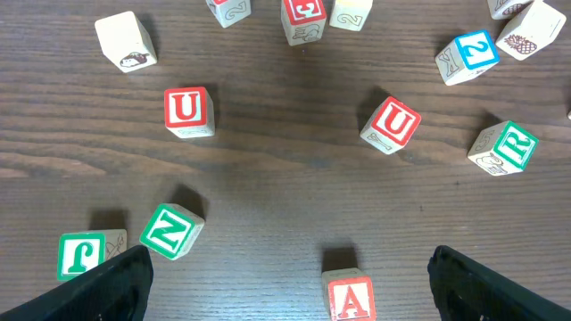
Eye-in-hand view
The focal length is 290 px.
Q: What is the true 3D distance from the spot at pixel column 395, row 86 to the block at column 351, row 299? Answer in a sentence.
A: The spot at pixel column 395, row 86 and the block at column 351, row 299 sit about 0.177 m from each other.
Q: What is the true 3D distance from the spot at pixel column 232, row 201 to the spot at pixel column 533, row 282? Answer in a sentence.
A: The spot at pixel column 232, row 201 and the spot at pixel column 533, row 282 sit about 0.250 m from each other.
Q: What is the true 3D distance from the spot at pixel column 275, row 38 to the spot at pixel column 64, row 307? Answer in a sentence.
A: The spot at pixel column 275, row 38 and the spot at pixel column 64, row 307 sit about 0.242 m from each other.
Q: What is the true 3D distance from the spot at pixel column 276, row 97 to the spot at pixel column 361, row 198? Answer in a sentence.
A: The spot at pixel column 276, row 97 and the spot at pixel column 361, row 198 sit about 0.110 m from each other.
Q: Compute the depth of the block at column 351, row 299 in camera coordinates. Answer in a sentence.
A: Looking through the camera, the block at column 351, row 299 is about 0.195 m away.
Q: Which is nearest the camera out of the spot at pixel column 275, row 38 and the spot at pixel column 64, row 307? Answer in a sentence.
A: Of the spot at pixel column 64, row 307 and the spot at pixel column 275, row 38, the one nearer the lens is the spot at pixel column 64, row 307.
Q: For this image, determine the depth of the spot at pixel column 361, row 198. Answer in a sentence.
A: The spot at pixel column 361, row 198 appears at a camera distance of 0.236 m.
